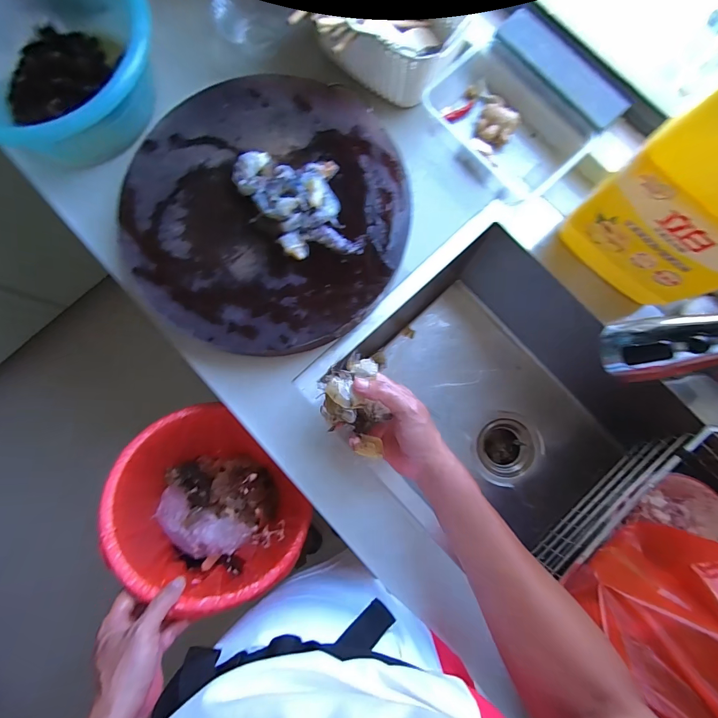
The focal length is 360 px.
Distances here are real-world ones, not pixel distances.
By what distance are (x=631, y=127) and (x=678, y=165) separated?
0.731 ft

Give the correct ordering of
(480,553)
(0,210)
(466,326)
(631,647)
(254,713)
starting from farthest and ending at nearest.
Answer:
1. (0,210)
2. (466,326)
3. (631,647)
4. (480,553)
5. (254,713)

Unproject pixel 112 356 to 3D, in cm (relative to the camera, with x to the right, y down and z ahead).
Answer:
(-113.2, -1.1, 164.4)

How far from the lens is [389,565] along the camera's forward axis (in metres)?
0.476

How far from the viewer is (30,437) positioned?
1.469m

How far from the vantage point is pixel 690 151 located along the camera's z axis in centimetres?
32.6

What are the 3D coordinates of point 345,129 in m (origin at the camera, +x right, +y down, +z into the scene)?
(-0.018, -0.311, 0.485)

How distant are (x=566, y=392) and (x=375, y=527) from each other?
478 mm

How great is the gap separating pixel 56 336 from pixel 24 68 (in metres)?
1.298

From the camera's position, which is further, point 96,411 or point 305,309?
point 96,411

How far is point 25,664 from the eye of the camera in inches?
50.14

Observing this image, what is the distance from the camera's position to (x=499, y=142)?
523mm

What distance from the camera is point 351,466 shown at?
0.488 meters

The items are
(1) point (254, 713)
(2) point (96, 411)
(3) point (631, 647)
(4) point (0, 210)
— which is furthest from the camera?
(2) point (96, 411)

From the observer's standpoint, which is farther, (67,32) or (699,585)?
(67,32)

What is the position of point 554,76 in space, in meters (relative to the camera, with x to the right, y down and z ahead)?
(0.264, -0.383, 0.485)

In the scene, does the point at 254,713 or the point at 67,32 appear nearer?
the point at 254,713

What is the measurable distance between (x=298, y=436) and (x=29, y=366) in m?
1.610

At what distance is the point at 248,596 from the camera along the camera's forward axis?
0.452 meters

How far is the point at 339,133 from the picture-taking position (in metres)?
0.485

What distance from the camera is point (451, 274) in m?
0.694

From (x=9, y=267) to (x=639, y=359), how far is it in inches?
63.64

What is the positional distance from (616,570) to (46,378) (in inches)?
76.33
